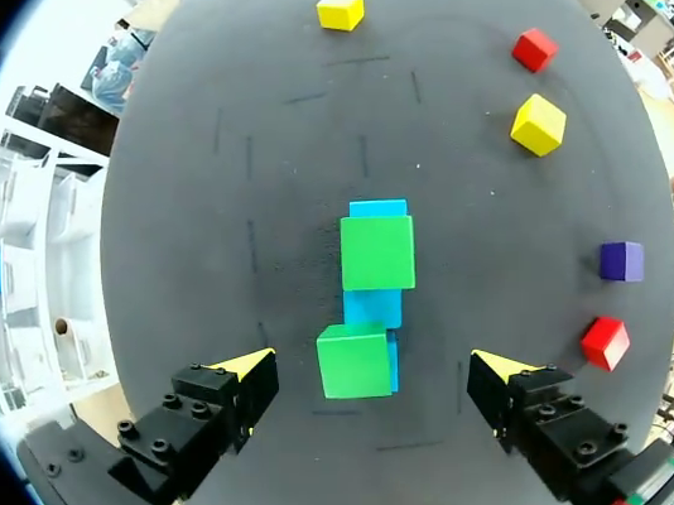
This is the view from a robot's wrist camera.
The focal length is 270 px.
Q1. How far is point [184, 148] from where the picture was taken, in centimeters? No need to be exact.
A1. 20 centimeters.

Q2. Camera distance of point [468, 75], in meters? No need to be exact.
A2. 0.16 meters.

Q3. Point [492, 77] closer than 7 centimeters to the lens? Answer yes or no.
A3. No.

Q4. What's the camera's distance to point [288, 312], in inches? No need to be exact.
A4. 7 inches.

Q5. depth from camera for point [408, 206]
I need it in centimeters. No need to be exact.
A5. 16 centimeters.

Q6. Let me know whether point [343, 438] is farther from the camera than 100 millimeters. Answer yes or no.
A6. Yes.

